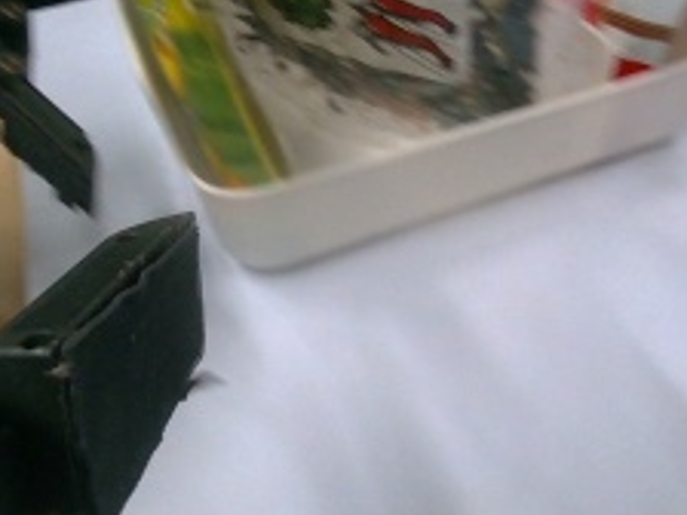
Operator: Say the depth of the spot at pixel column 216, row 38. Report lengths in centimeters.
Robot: 21.0 cm, roughly.
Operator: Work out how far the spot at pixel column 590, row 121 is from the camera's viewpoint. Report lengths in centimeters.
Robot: About 25.4 cm from the camera.
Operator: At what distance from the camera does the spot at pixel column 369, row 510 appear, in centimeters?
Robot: 20.2 cm.
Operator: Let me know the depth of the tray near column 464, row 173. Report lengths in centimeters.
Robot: 25.1 cm, roughly.
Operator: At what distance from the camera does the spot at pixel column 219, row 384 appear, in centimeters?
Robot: Estimated at 23.7 cm.
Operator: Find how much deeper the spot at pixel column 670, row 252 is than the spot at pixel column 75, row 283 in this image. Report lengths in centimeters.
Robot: Depth difference is 17.5 cm.
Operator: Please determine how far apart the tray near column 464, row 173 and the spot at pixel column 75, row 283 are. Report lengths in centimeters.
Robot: Just about 19.3 cm.
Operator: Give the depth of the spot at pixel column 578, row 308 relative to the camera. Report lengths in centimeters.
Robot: I'd estimate 24.1 cm.
